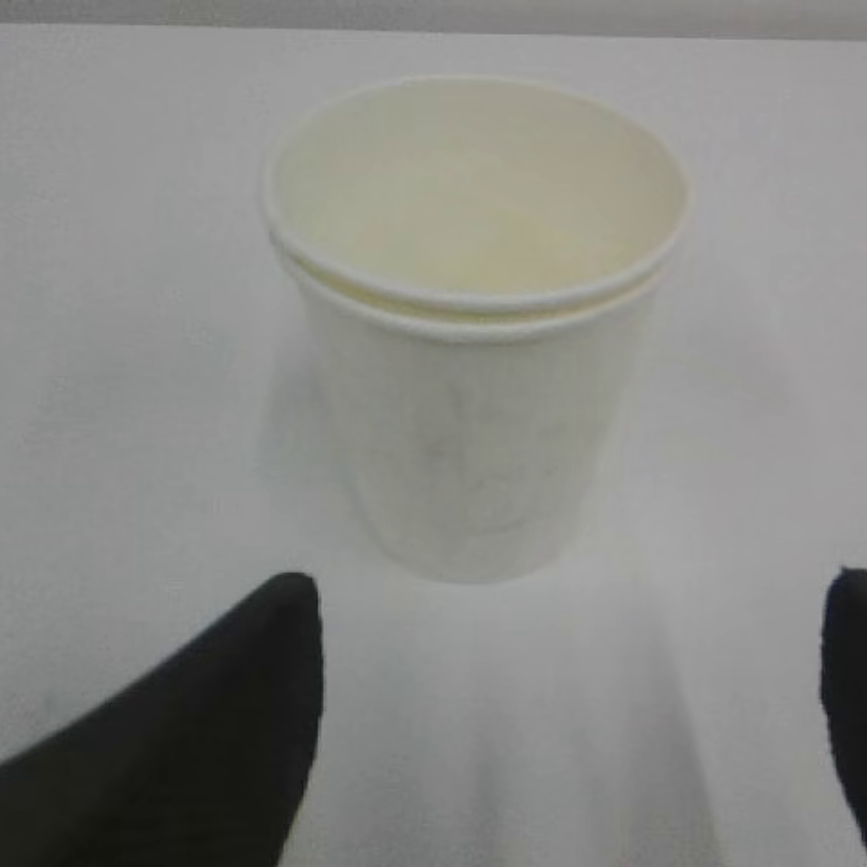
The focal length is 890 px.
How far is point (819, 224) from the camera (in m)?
0.29
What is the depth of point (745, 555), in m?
0.20
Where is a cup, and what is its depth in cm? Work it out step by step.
Pixel: (475, 230)
Endpoints: (366, 511), (512, 82)
Span in the image = sqrt((512 - 366)^2 + (511 - 82)^2) = 453 px
Actual span ≈ 8.9 cm
Depth = focal length * actual span / span in the image = 890 * 8.9 / 453 = 17.5 cm
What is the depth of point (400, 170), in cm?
16.6
